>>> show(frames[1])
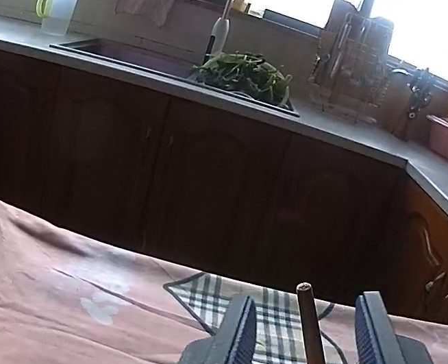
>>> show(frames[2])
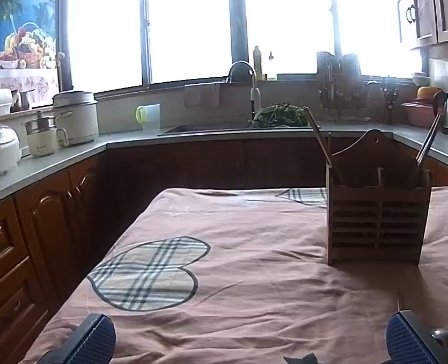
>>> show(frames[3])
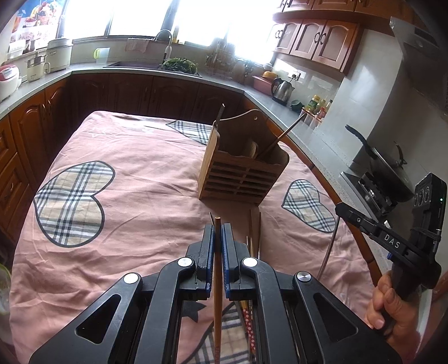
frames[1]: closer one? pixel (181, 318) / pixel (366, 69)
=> Pixel (181, 318)
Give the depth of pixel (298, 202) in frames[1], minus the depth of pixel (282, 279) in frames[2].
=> 0.834 metres
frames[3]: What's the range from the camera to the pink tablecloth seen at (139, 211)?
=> 0.271 metres
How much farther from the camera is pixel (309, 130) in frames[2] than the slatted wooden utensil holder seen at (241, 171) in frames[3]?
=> 1.151 metres
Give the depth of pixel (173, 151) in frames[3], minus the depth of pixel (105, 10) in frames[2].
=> -1.736 metres
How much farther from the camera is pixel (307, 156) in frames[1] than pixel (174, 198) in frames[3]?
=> 0.866 metres
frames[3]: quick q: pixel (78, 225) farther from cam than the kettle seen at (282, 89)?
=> No
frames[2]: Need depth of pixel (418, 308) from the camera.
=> 0.312 metres
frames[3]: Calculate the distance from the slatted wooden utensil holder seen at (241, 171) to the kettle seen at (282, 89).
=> 1.383 metres
